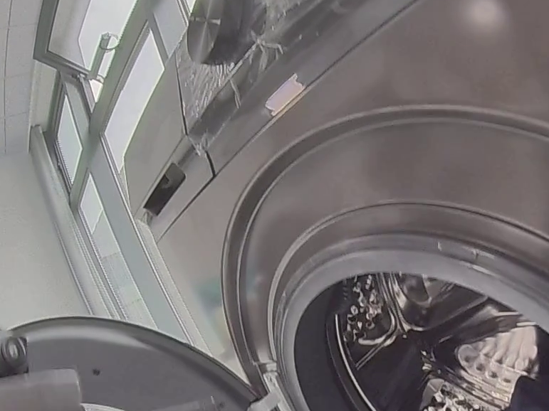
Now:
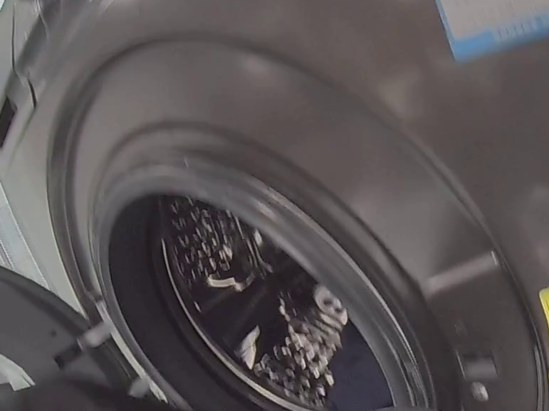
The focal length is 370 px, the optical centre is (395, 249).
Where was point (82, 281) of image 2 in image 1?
[248, 350]
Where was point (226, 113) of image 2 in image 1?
[490, 194]
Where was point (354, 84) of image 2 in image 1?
out of view
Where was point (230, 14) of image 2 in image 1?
[514, 93]
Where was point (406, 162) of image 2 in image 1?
out of view
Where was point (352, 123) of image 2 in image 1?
out of view
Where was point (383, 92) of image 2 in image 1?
out of view
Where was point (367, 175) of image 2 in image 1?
out of view
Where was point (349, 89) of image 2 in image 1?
out of view
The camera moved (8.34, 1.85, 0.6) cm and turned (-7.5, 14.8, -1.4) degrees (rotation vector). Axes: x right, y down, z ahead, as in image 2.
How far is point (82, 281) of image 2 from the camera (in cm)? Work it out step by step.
Same point in image 1: (248, 350)
Lens distortion: too large to triangulate
Depth ≈ 31.5 cm
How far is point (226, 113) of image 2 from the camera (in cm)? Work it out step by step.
Same point in image 1: (490, 194)
Lens distortion: too large to triangulate
Depth ≈ 16.4 cm
